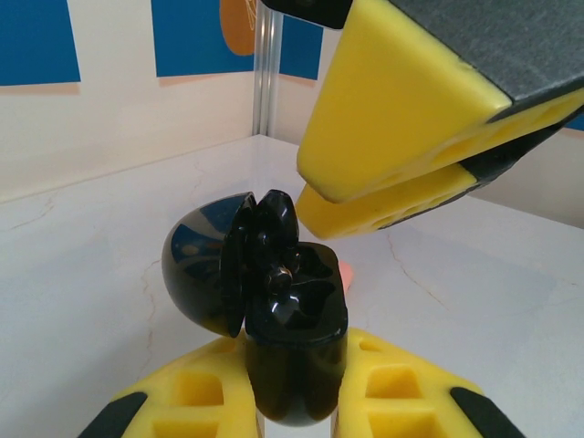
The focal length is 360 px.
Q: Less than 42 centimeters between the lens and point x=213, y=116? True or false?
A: false
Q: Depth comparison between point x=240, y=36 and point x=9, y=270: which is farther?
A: point x=240, y=36
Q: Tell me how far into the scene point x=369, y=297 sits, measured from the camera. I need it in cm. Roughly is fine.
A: 34 centimeters
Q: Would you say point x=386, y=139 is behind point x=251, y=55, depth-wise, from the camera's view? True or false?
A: false
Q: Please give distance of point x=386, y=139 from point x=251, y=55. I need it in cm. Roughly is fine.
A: 76 centimeters
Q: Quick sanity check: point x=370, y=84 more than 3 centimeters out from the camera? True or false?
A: true
